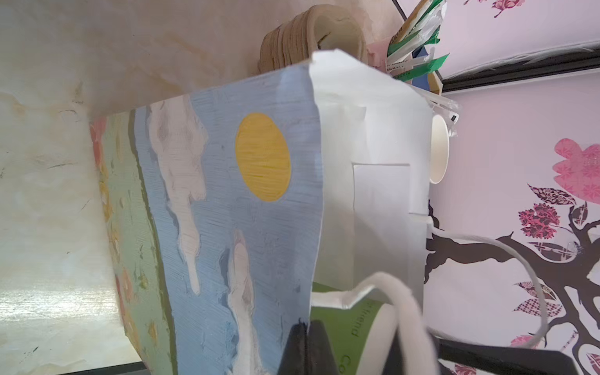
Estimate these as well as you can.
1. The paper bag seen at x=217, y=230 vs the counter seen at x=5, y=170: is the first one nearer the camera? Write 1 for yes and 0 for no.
1
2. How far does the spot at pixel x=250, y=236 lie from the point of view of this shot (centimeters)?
Roughly 10.5 centimeters from the viewpoint.
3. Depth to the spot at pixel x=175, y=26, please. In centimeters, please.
30.4 centimeters from the camera.
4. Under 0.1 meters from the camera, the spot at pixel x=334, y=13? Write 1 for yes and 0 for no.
0
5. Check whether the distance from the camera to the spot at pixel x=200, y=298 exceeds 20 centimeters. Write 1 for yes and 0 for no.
0
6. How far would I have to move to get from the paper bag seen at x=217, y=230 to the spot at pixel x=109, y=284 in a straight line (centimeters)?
I get 24.0 centimeters.
